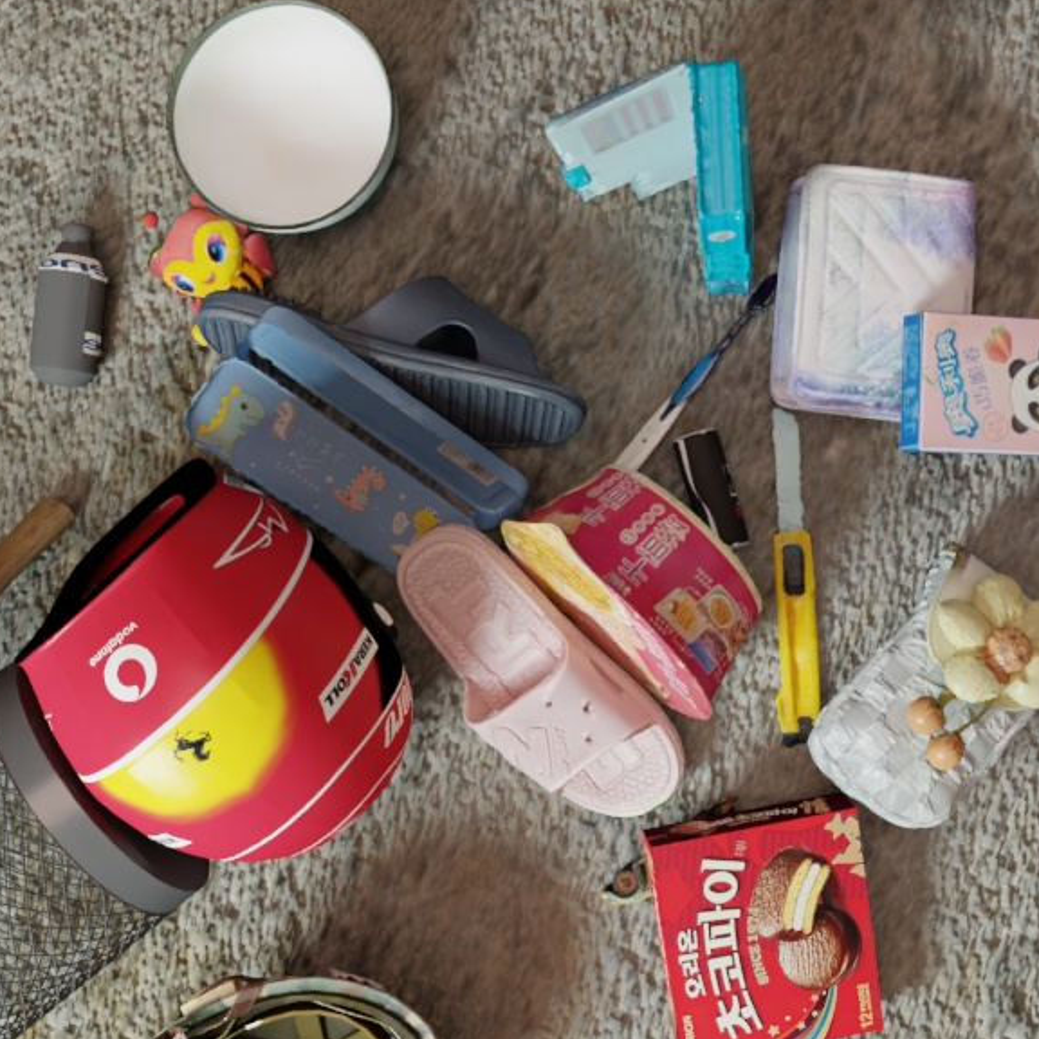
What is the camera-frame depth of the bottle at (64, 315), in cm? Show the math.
Edges: (76, 223), (65, 386)
Real size parallel to the image plane ≈ 11.3 cm
Apparent size = √((76 - 65)² + (386 - 223)²) = 163 px
Focal length ≈ 1660 px
Depth = focal length × real size / apparent size = 1660 × 11.3 / 163 = 115.1 cm
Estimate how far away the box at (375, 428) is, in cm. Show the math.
Edges: (240, 345), (495, 529)
Real size parallel to the image plane ≈ 20.6 cm
Apparent size = √((495 - 240)² + (529 - 345)²) = 314 px
Depth = focal length × real size / apparent size = 1660 × 20.6 / 314 = 108.9 cm
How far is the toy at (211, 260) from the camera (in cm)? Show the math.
Edges: (171, 224), (263, 289)
Real size parallel to the image plane ≈ 7.7 cm
Apparent size = √((263 - 171)² + (289 - 224)²) = 113 px
Depth = focal length × real size / apparent size = 1660 × 7.7 / 113 = 113.1 cm
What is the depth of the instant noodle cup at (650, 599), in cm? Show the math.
Edges: (535, 510), (716, 693)
Real size parallel to the image plane ≈ 16.3 cm
Apparent size = √((716 - 535)² + (693 - 510)²) = 257 px
Depth = focal length × real size / apparent size = 1660 × 16.3 / 257 = 105.3 cm
